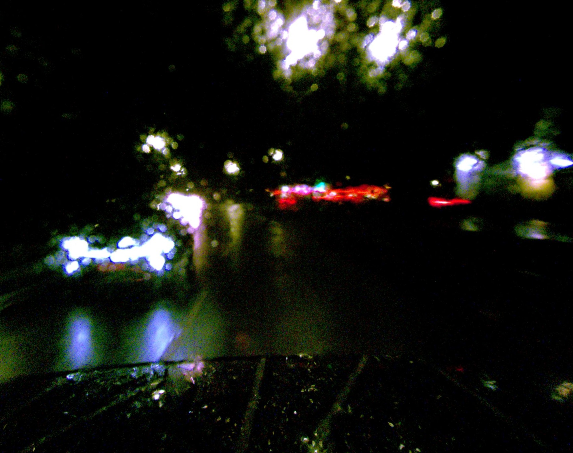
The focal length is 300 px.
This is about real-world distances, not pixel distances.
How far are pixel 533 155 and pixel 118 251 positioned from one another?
126 ft

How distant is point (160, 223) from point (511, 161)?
128 feet

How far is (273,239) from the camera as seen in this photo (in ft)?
40.2

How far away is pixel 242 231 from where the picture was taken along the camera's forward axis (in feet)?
52.2

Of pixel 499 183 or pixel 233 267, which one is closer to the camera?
pixel 233 267

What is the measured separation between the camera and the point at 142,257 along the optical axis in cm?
539

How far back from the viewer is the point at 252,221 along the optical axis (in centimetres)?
2180

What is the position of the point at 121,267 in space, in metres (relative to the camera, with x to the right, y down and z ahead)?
(-2.90, 0.72, 5.17)

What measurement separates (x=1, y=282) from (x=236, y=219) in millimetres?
18338

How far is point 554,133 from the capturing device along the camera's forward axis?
50.5 ft

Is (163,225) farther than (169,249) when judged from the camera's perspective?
Yes

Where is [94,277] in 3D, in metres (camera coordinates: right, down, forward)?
(-3.29, 0.86, 5.00)

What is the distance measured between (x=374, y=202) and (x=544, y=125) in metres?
23.4

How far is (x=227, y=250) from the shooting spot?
10.2 m

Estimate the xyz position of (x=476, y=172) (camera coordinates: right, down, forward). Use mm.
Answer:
(22833, -6617, 38492)

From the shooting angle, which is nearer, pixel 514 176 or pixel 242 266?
pixel 242 266

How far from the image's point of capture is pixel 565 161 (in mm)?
29504

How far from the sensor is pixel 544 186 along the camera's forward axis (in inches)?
1246

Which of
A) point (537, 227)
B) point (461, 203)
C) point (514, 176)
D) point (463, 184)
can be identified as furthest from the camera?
point (463, 184)

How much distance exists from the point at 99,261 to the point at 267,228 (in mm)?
12212

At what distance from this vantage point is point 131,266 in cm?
532

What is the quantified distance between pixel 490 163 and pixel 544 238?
30925mm

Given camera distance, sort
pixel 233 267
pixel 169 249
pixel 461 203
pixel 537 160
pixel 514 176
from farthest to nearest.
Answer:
pixel 514 176 > pixel 537 160 > pixel 461 203 > pixel 233 267 > pixel 169 249
